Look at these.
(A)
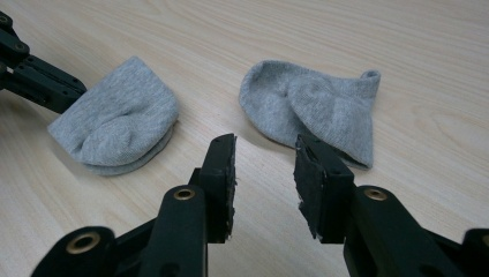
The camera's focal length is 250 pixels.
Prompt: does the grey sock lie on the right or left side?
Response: left

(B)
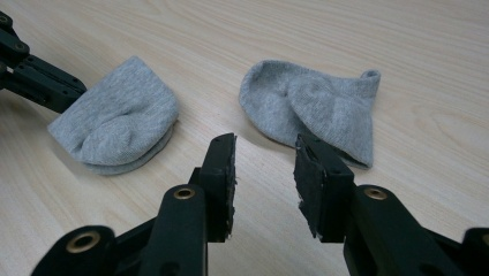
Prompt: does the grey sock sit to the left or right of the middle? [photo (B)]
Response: left

